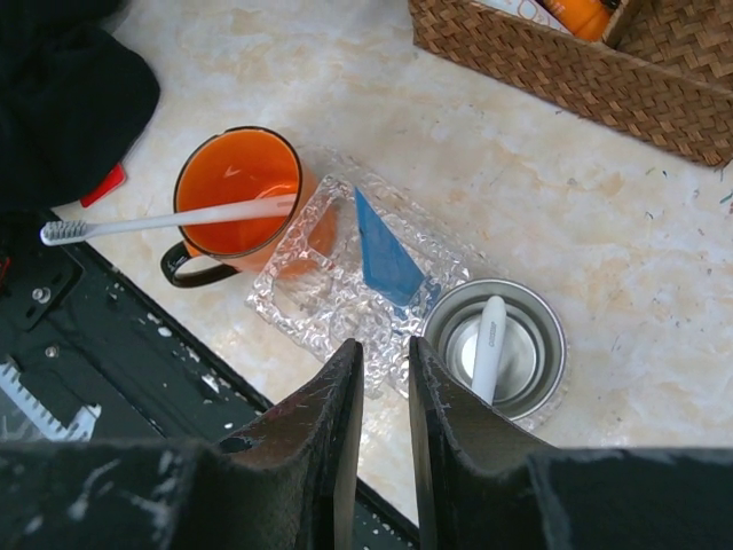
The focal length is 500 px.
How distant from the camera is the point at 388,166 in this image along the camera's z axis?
1.297ft

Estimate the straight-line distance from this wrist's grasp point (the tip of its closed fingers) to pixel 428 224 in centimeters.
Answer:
23.9

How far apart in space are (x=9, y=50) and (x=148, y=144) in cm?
14.0

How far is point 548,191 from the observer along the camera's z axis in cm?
36.0

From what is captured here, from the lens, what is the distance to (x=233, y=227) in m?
0.35

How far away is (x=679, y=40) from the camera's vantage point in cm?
35.7

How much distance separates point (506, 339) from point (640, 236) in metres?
0.14

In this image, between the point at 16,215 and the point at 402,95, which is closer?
the point at 402,95

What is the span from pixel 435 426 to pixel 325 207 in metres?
0.24

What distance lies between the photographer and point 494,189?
37.1 cm

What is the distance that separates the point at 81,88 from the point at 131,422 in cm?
28.9

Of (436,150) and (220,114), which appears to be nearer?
(436,150)

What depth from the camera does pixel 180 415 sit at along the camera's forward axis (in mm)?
392

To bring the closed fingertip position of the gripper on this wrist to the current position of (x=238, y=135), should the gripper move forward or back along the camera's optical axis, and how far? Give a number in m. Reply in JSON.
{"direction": "forward", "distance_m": 0.182}

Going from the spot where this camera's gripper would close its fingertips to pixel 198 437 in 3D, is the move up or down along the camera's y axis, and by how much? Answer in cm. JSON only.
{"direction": "down", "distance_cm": 10.3}

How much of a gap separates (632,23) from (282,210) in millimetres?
303

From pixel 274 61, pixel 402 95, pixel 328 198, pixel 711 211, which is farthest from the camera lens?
pixel 274 61

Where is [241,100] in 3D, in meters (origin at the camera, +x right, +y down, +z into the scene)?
(-0.109, -0.153, 0.443)

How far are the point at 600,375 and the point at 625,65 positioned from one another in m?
0.20

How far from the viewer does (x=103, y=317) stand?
16.82 inches

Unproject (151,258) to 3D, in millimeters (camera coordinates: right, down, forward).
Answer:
(-181, -14, 431)

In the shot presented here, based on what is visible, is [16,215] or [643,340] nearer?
[643,340]

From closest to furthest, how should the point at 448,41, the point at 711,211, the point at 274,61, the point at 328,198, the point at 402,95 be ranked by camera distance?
the point at 328,198, the point at 711,211, the point at 448,41, the point at 402,95, the point at 274,61

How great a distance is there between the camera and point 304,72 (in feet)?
1.42

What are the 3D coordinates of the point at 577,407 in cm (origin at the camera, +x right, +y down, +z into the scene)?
(14.3, 8.9, 32.5)

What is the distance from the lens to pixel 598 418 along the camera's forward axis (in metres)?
0.32

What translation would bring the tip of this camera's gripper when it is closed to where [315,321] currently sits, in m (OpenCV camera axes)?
(-0.037, 0.007, 0.156)
